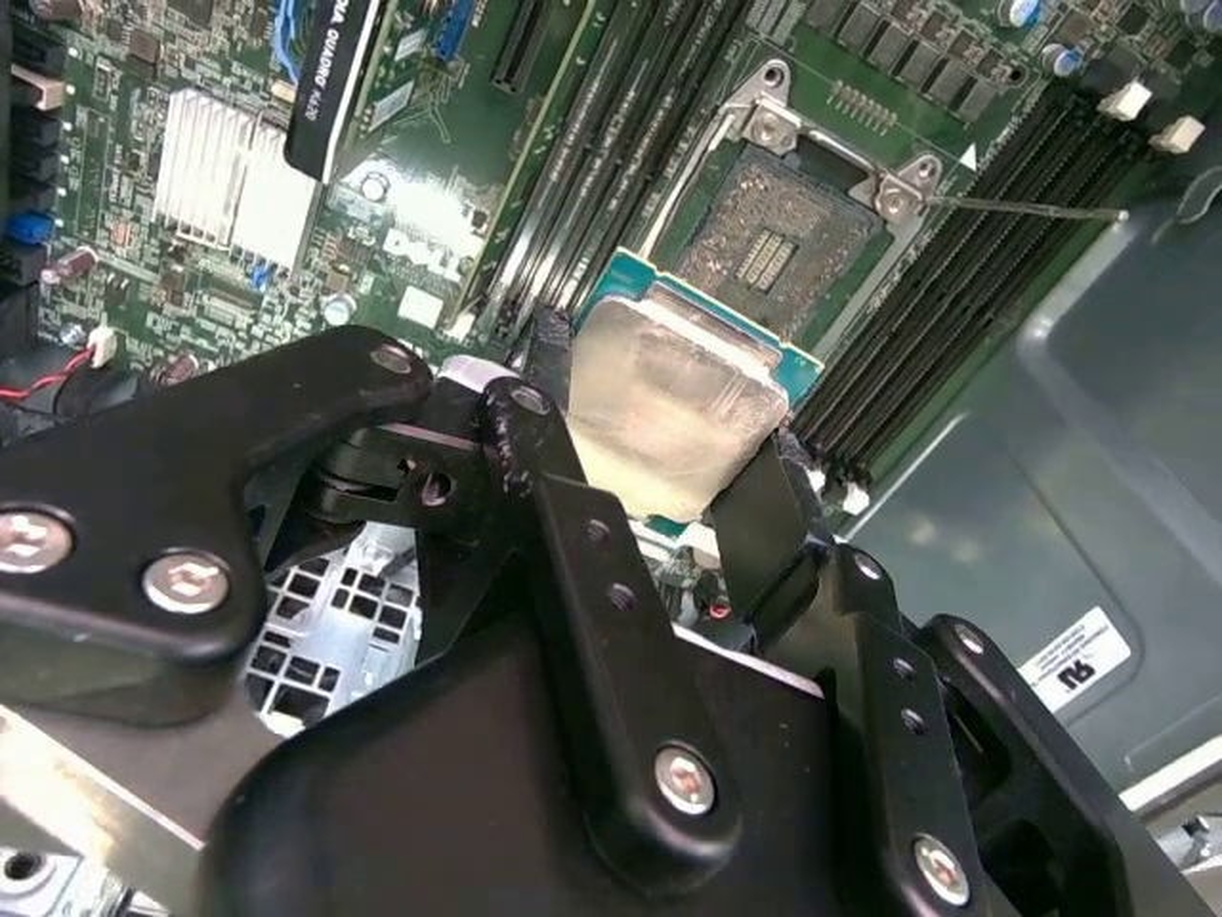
the silver heatsink at pixel [231, 191] width, estimated ... 44 millimeters
sensor-to-silver heatsink at pixel [231, 191] distance ... 229 millimeters
